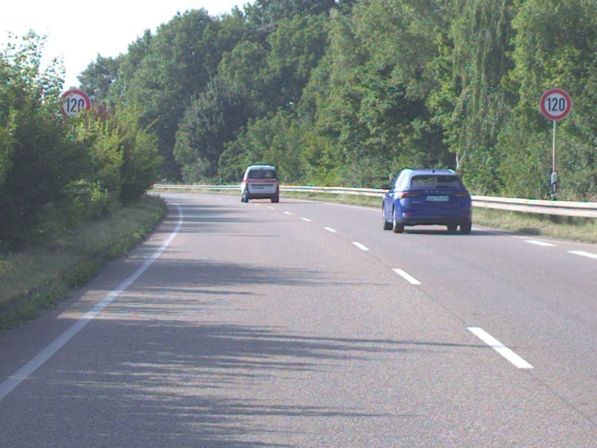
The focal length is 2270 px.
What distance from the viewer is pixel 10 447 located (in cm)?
1226

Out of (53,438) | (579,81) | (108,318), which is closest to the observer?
(53,438)

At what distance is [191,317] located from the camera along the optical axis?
22.7m

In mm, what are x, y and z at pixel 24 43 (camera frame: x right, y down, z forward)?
(-3739, -2453, 31052)

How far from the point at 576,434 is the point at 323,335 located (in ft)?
24.2

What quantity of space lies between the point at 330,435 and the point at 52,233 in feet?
64.4

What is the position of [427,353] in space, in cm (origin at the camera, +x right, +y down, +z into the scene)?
(105, 105, 1847)

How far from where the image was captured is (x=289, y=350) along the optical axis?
1888cm

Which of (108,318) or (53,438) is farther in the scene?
(108,318)

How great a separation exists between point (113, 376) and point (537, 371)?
10.3 feet

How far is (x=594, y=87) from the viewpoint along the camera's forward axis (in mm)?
60219

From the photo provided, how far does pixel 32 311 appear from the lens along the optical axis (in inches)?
840

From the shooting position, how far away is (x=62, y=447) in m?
12.3

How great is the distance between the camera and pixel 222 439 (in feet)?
41.6

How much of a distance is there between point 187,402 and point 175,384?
112cm

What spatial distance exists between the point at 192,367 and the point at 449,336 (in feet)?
11.8

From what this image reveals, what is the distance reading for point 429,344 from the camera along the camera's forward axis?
19.4m

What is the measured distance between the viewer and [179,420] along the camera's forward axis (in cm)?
1365

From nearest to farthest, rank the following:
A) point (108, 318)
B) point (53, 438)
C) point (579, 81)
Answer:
point (53, 438) → point (108, 318) → point (579, 81)

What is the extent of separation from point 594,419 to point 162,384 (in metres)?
3.41

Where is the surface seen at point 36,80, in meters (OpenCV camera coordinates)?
(-3.64, -1.98, 31.52)

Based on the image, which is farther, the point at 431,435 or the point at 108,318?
the point at 108,318
